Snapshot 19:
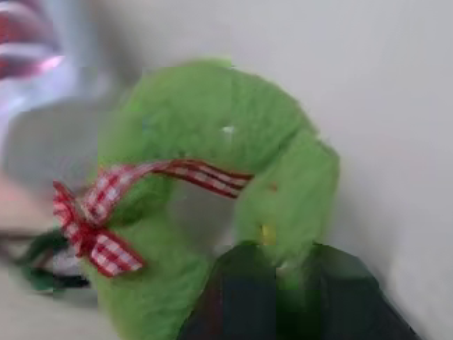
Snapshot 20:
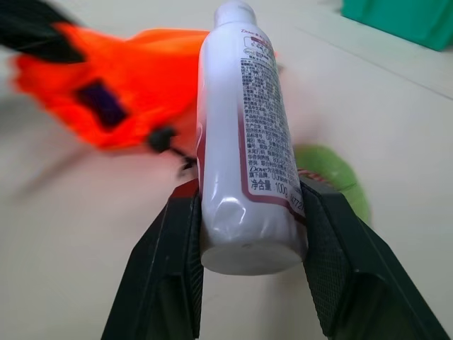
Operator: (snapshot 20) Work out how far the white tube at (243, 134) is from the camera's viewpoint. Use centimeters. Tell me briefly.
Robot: I'd say 8.0 centimeters.
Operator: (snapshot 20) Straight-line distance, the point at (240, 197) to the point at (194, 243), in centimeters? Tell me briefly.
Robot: Approximately 1.6 centimeters.
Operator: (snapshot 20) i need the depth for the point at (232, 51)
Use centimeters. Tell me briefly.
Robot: Somewhere near 11.0 centimeters.
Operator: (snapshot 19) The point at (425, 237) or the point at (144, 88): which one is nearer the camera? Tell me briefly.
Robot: Looks like the point at (144, 88).
